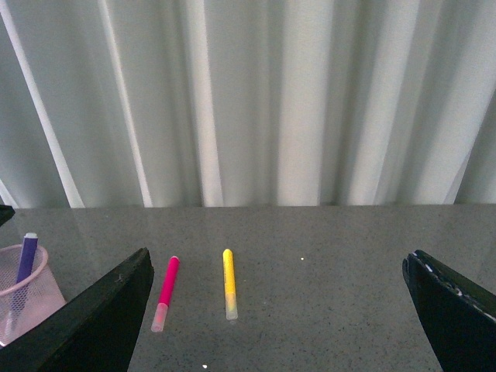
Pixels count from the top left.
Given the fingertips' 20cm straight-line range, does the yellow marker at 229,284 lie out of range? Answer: yep
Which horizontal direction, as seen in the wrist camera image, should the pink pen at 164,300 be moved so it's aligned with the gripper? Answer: right
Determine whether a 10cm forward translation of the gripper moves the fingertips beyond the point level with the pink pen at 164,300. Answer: nope
